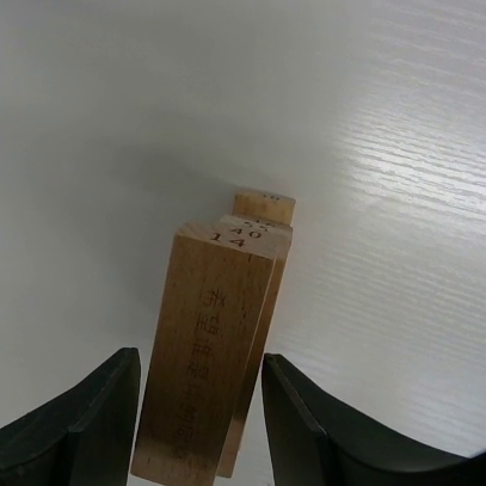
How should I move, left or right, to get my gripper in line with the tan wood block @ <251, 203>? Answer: Right.
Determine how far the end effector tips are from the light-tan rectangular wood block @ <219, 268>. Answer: Approx. 4.6 centimeters.
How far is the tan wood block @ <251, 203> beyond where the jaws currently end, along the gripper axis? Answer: Approx. 7.3 centimeters.
